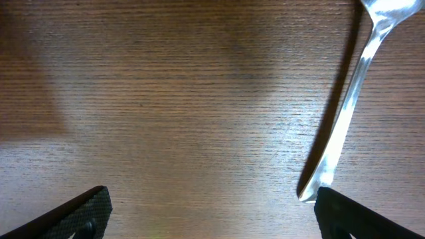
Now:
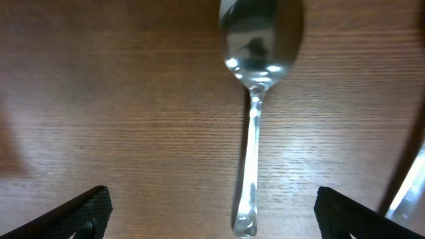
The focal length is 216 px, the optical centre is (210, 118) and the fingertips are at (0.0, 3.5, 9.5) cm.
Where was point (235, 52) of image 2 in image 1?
out of view
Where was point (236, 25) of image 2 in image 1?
out of view
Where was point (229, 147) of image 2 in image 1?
[315, 102]
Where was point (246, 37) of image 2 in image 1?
out of view
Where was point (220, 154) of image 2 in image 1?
[302, 111]
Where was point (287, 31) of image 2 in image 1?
out of view
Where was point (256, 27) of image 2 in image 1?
out of view
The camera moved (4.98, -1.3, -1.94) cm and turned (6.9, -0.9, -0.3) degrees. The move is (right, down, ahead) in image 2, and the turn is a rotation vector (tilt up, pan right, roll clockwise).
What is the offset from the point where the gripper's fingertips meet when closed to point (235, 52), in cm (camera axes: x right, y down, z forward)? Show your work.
In image 1: out of view, so can't triangulate
Depth ≈ 10.8 cm
Right of the camera = (x − centre x) × depth / focal length = (235 − 210) × 10.8 / 216 = 1.2 cm
Down from the camera = (y − centre y) × depth / focal length = (52 − 118) × 10.8 / 216 = -3.3 cm
Offset = (right, down, depth) − fingertips = (1.2, -3.3, 10.8) − (0.0, 3.5, 9.5) = (1.2, -6.8, 1.3) cm
Is that point where the fingertips would close? no
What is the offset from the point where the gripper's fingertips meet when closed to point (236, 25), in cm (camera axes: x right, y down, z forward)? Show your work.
In image 1: out of view, so can't triangulate
Depth ≈ 10.6 cm
Right of the camera = (x − centre x) × depth / focal length = (236 − 210) × 10.6 / 216 = 1.3 cm
Down from the camera = (y − centre y) × depth / focal length = (25 − 118) × 10.6 / 216 = -4.6 cm
Offset = (right, down, depth) − fingertips = (1.3, -4.6, 10.6) − (0.0, 3.5, 9.5) = (1.3, -8.1, 1.1) cm
Is that point where the fingertips would close? no
